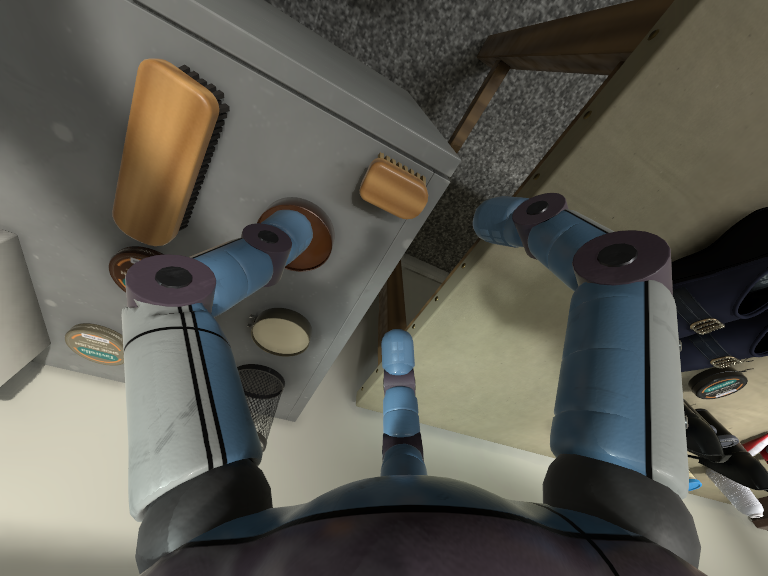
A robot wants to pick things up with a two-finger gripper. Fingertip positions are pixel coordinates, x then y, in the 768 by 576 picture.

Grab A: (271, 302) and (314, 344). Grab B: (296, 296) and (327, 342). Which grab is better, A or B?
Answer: A

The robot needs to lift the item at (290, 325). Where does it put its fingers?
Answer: [[246, 317], [314, 338]]

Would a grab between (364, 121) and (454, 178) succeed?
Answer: No

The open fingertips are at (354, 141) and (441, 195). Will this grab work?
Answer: Yes

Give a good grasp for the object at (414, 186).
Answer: [[349, 154], [431, 209]]

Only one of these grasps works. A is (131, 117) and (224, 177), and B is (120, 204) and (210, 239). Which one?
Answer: A

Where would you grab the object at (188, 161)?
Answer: [[123, 136], [224, 187]]

